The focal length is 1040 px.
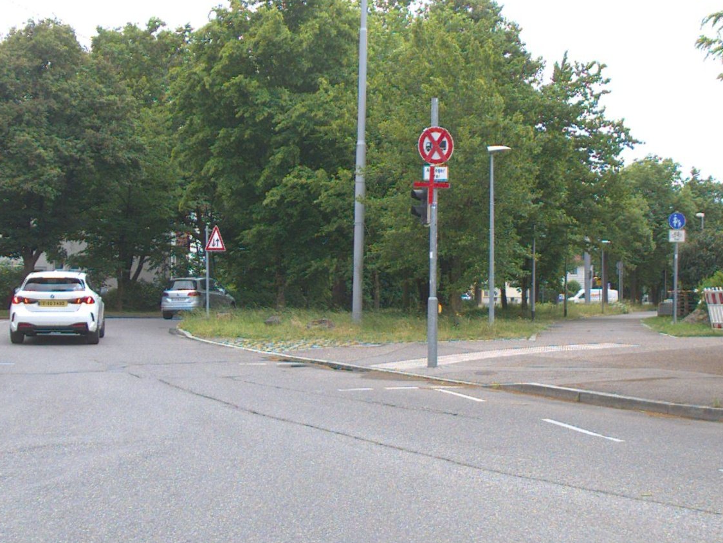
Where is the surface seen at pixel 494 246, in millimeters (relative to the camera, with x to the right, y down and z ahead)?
(3260, -579, 25751)

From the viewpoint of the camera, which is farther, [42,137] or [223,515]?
[42,137]

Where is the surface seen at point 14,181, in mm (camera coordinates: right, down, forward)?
(-13035, -3204, 38646)

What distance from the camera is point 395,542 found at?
582 cm

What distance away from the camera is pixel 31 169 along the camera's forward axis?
40.1 m

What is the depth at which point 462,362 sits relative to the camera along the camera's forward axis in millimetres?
17386

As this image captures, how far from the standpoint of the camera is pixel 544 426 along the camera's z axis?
10.8 metres

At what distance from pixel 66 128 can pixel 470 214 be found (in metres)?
23.5

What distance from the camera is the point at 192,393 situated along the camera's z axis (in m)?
13.2

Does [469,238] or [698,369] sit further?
[469,238]

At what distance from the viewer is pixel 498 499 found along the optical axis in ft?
23.2

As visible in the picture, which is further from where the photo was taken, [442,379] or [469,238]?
[469,238]

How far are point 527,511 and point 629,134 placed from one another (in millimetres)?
40973

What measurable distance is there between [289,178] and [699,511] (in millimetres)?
27924

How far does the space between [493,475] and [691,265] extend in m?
31.8

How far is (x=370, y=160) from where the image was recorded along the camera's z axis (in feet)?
97.4

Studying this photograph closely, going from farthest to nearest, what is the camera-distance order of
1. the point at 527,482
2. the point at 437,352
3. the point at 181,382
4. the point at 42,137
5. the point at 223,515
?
the point at 42,137
the point at 437,352
the point at 181,382
the point at 527,482
the point at 223,515

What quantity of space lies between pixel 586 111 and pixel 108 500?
4294 centimetres

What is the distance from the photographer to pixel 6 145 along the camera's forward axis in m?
38.7

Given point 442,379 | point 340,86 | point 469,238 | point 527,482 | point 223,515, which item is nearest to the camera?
point 223,515

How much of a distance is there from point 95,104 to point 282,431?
3363cm

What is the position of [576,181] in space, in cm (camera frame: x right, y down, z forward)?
(883, -351, 4315)

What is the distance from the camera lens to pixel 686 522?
6.49 m
